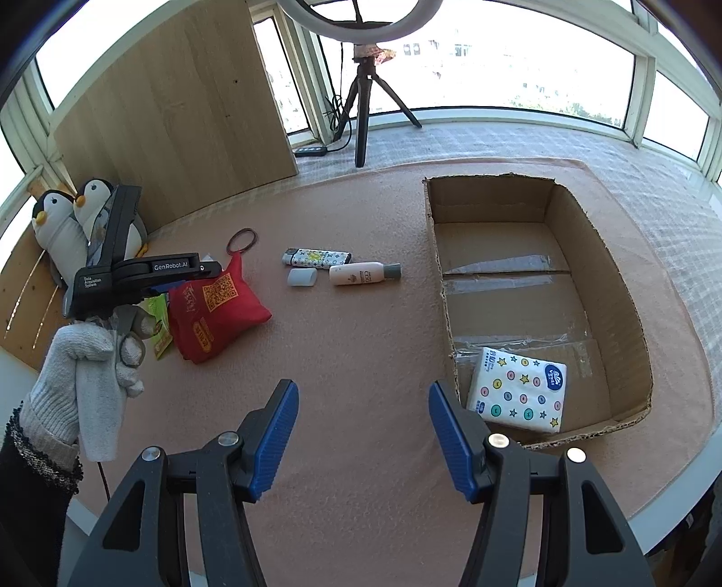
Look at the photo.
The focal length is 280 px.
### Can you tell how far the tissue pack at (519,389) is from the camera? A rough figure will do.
Around 7 in.

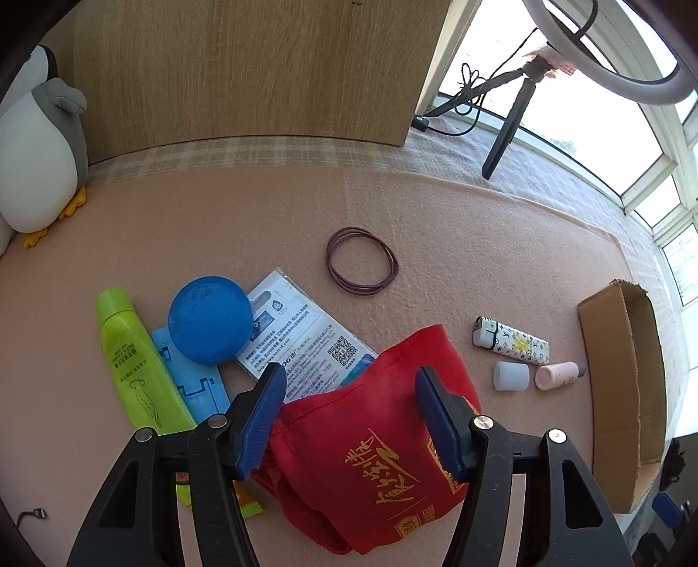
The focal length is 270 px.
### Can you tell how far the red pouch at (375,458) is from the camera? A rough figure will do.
Around 4 in.

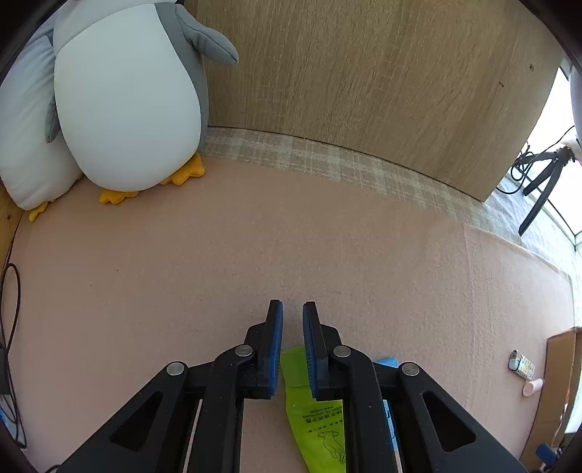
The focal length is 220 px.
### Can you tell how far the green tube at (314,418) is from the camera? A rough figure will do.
Around 4 in.

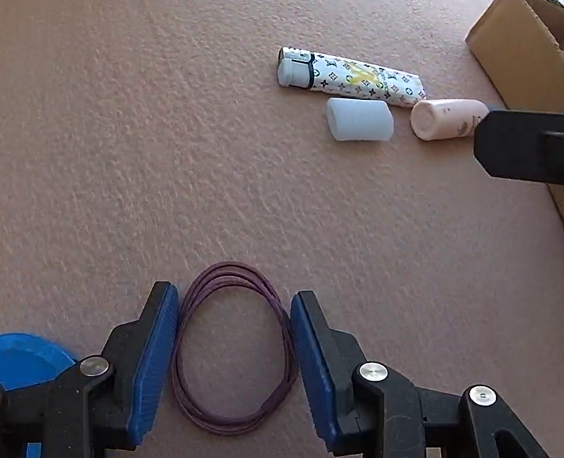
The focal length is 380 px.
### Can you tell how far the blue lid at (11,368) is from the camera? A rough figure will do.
Around 4 in.

